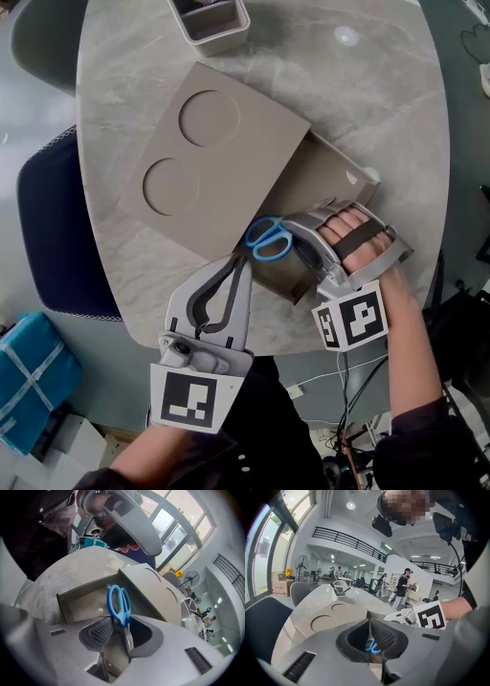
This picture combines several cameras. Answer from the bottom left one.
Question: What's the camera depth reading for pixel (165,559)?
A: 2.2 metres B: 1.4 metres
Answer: A

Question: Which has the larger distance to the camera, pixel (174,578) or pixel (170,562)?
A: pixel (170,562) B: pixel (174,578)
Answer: A

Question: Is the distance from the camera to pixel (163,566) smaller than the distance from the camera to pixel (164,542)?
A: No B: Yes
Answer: A

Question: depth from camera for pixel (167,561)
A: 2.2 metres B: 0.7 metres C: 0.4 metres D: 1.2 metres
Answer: A

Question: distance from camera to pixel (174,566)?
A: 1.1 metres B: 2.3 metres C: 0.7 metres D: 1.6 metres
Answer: B

